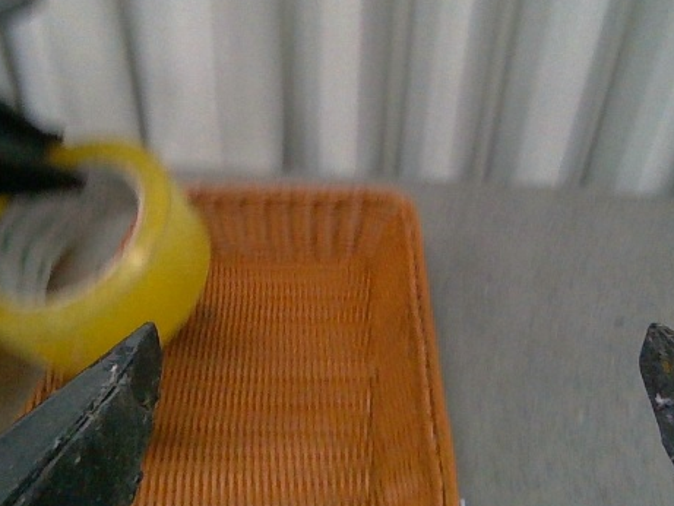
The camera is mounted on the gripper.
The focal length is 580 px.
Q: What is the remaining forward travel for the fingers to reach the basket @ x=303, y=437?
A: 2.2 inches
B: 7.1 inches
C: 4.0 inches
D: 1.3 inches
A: B
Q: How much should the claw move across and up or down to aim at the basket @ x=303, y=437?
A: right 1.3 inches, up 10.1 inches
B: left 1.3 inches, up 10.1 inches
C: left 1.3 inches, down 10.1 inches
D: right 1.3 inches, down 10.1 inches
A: C
